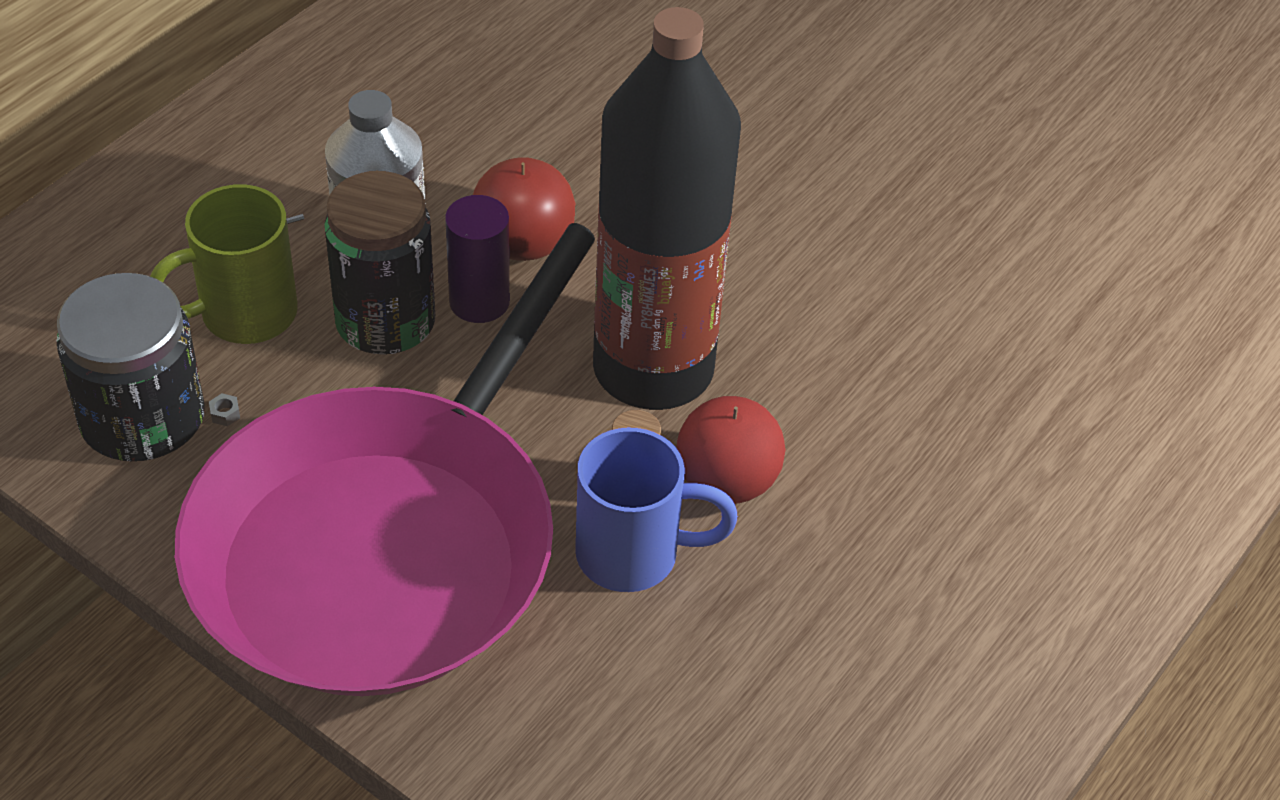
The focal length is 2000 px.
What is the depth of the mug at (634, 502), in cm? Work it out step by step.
Physical size ≈ 9.8 cm
Endpoints: (593, 440), (674, 561)
Size in pixels = √((674 − 593)² + (561 − 440)²) = 146 px
Distance from the camera = focal length × physical size / size in pixels = 2000 × 9.8 / 146 = 134.2 cm
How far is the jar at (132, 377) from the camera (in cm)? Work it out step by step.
Physical size ≈ 12.7 cm
Endpoints: (107, 275), (153, 458)
Size in pixels = √((153 − 107)² + (458 − 275)²) = 189 px
Distance from the camera = focal length × physical size / size in pixels = 2000 × 12.7 / 189 = 134.4 cm
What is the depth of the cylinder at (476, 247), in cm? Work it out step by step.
Physical size ≈ 9.5 cm
Endpoints: (476, 195), (478, 322)
Size in pixels = √((478 − 476)² + (322 − 195)²) = 127 px
Distance from the camera = focal length × physical size / size in pixels = 2000 × 9.5 / 127 = 149.6 cm
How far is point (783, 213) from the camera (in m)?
1.54
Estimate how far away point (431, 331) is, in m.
1.45
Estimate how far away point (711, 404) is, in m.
1.33
